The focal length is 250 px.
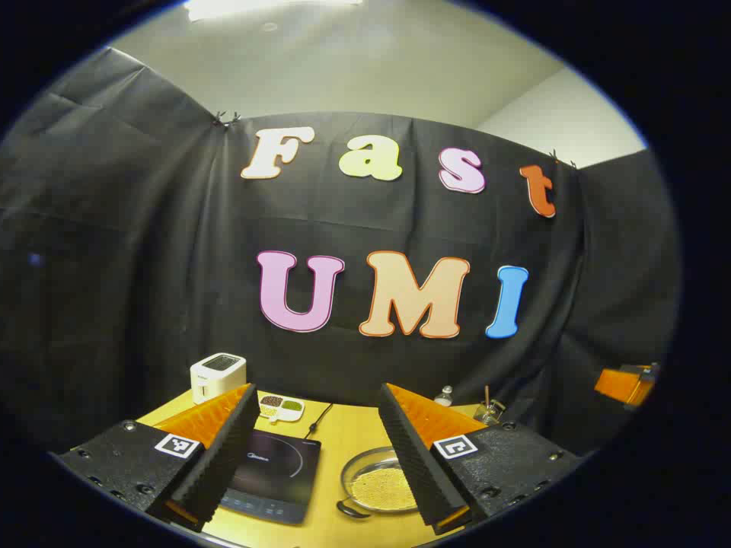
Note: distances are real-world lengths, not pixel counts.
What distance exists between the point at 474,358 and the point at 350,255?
607mm

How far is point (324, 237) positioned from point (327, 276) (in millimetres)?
148

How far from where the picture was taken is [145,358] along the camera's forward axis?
1.819ft

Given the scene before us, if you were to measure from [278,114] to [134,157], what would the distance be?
0.681 metres

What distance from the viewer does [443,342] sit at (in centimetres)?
77.4

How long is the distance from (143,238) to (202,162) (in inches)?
18.83

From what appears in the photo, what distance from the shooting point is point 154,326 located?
2.024ft

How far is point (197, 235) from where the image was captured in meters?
0.788

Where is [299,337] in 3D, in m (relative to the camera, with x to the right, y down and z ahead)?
(-0.215, 0.243, 0.767)

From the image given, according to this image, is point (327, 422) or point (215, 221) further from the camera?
point (215, 221)

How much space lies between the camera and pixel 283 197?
31.67 inches

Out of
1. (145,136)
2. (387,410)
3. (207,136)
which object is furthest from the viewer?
(207,136)

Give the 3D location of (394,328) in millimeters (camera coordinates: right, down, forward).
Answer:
(97, 200, 775)

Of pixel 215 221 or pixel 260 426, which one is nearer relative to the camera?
pixel 260 426

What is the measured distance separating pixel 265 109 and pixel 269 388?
4.806ft

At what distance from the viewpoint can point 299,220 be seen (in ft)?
2.616

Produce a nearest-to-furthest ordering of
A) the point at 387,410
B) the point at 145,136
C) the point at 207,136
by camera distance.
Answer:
the point at 387,410 → the point at 145,136 → the point at 207,136

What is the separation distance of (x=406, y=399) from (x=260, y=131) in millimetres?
1160

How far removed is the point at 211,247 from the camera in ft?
2.587

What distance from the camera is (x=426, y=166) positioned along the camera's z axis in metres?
0.816

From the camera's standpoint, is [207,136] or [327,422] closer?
[327,422]

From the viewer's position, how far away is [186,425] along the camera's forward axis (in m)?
0.062

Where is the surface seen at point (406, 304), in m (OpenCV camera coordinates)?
(0.135, 0.111, 0.770)
